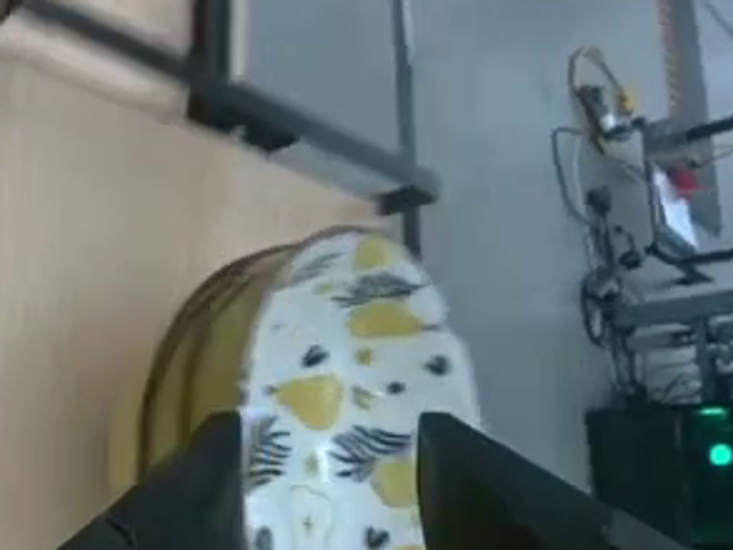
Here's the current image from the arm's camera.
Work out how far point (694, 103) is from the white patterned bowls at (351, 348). Roughly 381.1 centimeters in a straight line.
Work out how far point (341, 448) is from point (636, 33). Roughly 370.4 centimeters in a straight line.
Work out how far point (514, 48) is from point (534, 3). Roughly 29.2 centimeters in a straight line.
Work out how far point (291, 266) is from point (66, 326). Roughly 7.8 centimeters in a straight line.
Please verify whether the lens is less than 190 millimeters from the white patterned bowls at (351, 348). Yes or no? no
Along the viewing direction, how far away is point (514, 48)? Point (514, 48) sits about 286.4 centimeters away.
